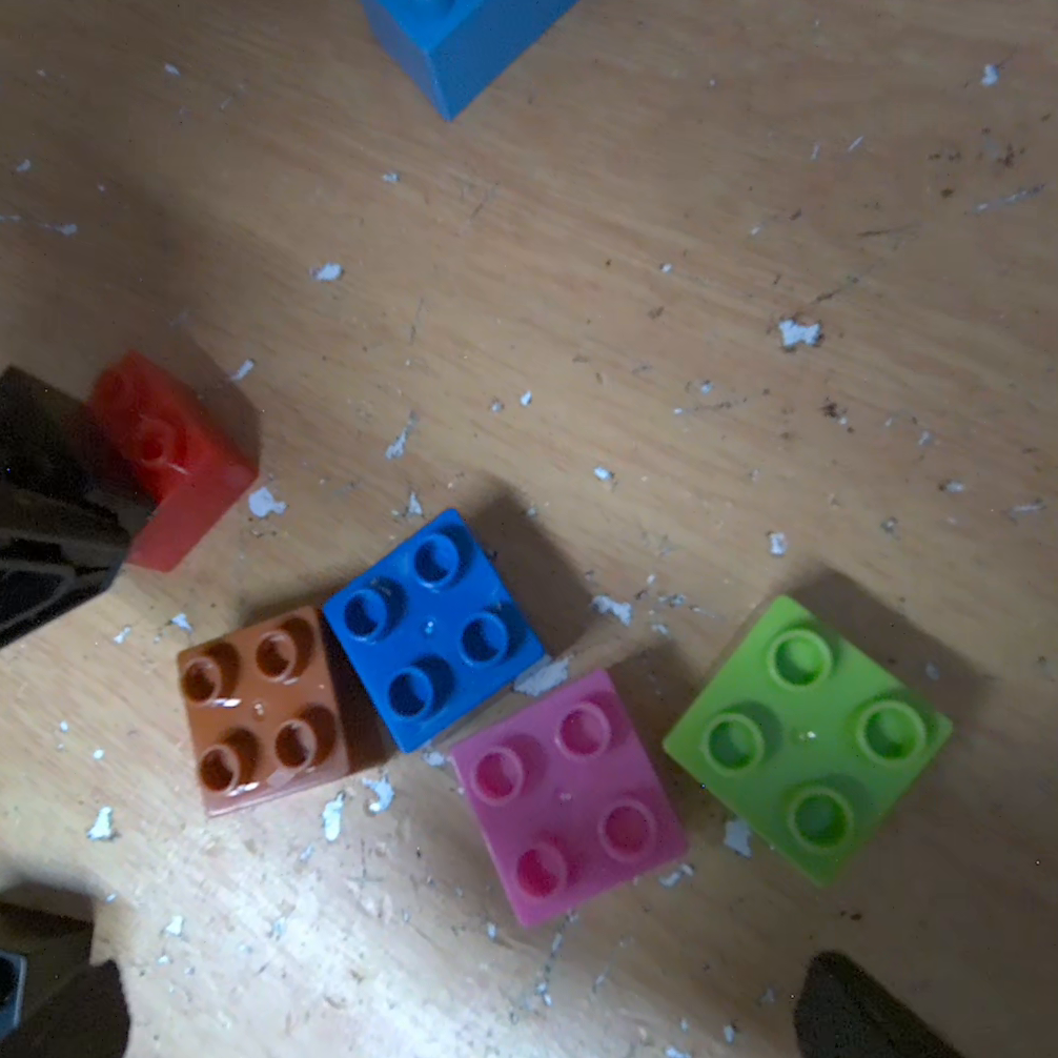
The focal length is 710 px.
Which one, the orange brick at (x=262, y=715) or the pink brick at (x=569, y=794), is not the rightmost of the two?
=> The orange brick
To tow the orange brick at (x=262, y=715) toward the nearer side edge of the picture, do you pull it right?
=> No
